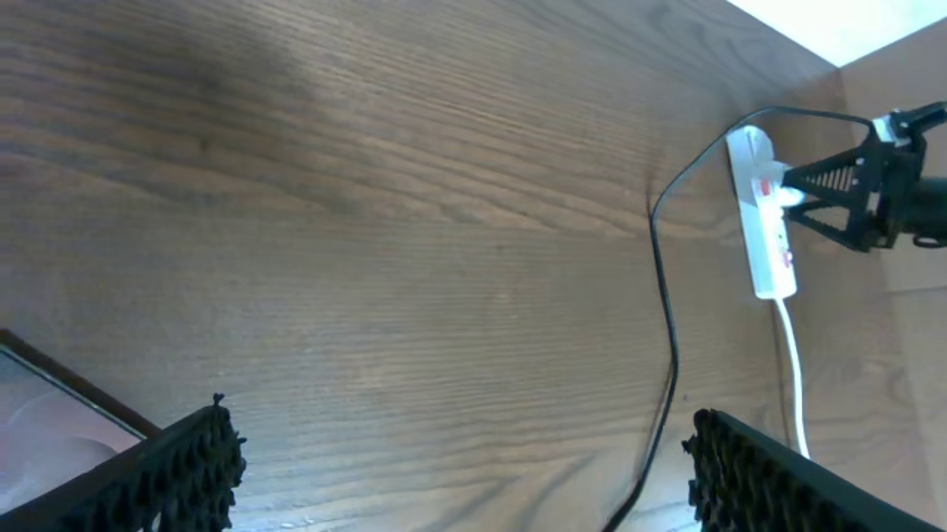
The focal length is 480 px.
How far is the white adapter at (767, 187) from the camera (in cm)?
58.1
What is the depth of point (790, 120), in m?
0.727
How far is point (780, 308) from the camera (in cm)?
57.5
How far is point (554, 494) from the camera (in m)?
0.352
